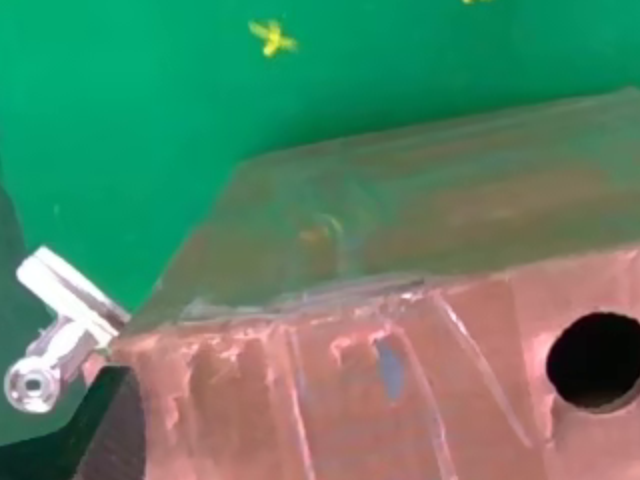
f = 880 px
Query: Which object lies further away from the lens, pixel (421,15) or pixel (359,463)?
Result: pixel (421,15)
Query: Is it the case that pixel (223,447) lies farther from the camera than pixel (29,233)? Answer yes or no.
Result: no
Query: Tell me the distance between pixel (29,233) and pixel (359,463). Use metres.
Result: approximately 0.305 m
